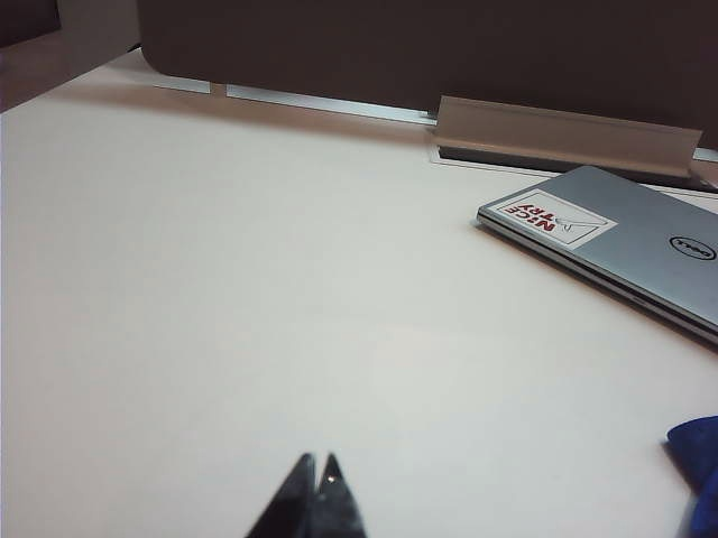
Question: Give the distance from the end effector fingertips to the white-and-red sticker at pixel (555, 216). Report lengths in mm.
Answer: 444 millimetres

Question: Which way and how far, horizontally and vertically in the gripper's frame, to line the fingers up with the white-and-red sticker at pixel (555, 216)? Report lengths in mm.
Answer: right by 184 millimetres and down by 112 millimetres

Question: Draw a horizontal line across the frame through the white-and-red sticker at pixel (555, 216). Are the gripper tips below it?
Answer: yes

